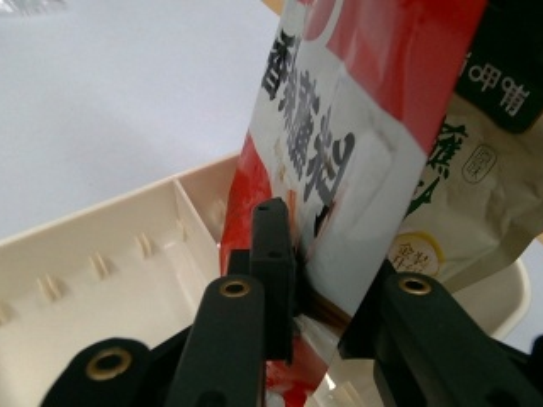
Which has the larger depth value, point (348, 185) or point (112, 224)?
Answer:
Point (112, 224)
What's farther from the viewpoint: point (180, 77) or the tray @ (82, 280)?
Answer:
Point (180, 77)
Depth ordering question: point (90, 250) in front of point (168, 85) relative to the camera?
Answer:
Yes
